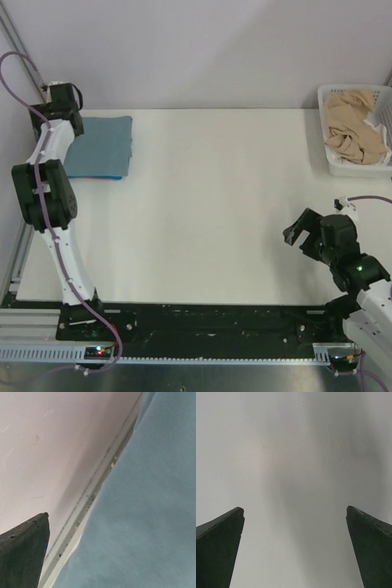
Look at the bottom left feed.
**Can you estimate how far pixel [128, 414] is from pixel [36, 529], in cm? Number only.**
22.6

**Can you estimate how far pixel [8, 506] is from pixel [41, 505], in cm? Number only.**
4.6

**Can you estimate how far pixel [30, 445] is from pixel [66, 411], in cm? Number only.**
4.5

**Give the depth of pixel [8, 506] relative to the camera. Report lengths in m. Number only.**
0.254

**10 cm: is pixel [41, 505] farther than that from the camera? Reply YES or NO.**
YES

